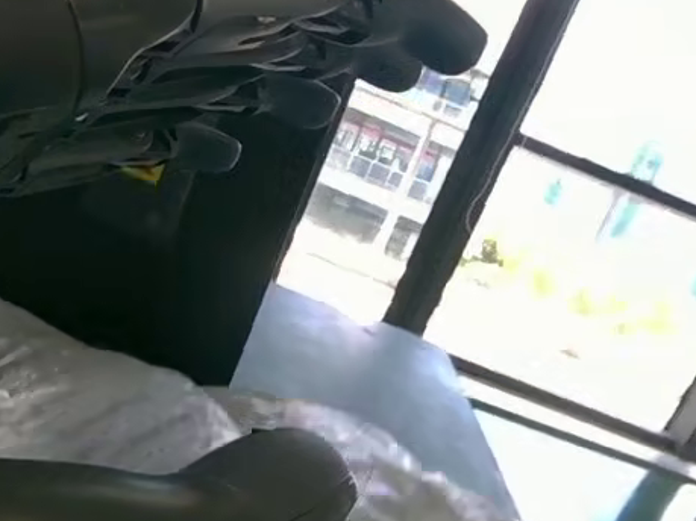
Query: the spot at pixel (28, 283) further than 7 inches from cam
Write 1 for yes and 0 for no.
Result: 1
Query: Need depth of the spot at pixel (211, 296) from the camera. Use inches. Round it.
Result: 12 inches
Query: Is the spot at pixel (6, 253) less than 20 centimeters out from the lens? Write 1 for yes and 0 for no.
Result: 0
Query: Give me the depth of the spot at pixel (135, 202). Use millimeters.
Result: 285 millimeters
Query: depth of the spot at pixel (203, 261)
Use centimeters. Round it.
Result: 29 centimeters
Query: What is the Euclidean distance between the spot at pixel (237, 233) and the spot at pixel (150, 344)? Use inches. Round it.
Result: 3 inches
